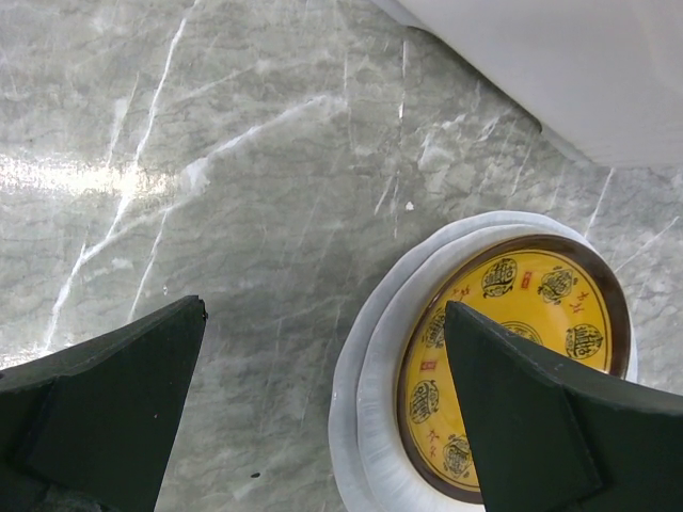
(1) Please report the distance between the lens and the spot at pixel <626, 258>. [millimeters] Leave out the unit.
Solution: 317
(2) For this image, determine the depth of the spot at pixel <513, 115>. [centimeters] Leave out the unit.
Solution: 27.3
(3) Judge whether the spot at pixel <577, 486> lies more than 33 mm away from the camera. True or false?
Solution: true
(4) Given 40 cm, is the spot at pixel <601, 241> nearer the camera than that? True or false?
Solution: true
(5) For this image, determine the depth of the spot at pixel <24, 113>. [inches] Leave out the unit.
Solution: 7.2
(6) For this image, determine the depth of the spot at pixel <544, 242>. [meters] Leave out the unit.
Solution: 0.215
